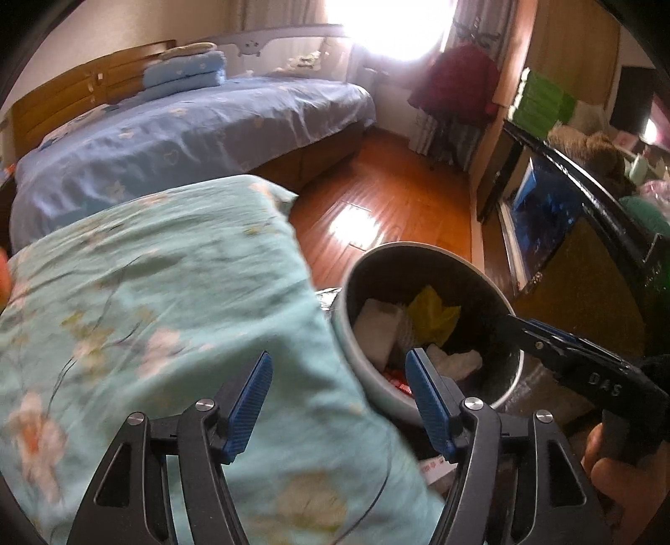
depth of the surface at [178, 195]:
0.25 meters
depth order the surface at [394, 319] vs the surface at [223, 360] - farther:
the surface at [394, 319]
3D dist the surface at [178, 195] to the surface at [394, 319]:
0.30 meters
